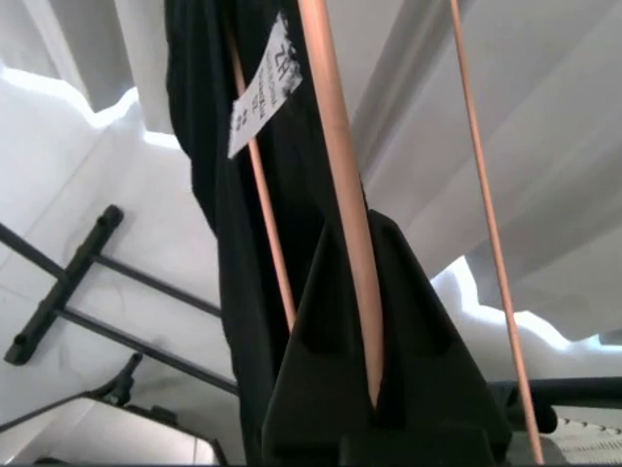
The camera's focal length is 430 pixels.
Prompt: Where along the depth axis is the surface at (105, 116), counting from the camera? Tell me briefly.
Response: Around 1124 mm.

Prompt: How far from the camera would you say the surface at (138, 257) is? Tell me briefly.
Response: 1036 mm, roughly.

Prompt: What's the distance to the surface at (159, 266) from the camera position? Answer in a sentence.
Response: I'd estimate 1037 mm.

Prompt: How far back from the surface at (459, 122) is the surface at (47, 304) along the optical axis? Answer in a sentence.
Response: The surface at (47, 304) is 267 mm farther back.

